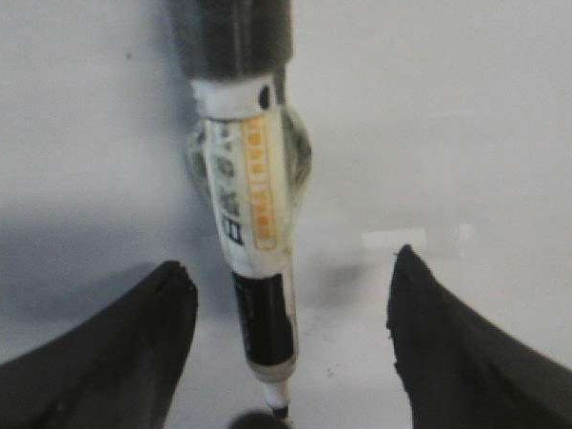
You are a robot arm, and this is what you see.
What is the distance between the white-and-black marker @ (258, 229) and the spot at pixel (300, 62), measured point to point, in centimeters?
Roughly 4.2 cm
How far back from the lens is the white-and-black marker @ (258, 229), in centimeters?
Roughly 10.3 cm
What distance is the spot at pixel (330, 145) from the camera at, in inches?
Roughly 4.9 in
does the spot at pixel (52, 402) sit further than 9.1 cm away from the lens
No
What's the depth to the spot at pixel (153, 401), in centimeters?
Roughly 10.2 cm
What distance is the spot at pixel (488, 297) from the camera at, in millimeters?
Roughly 161 mm
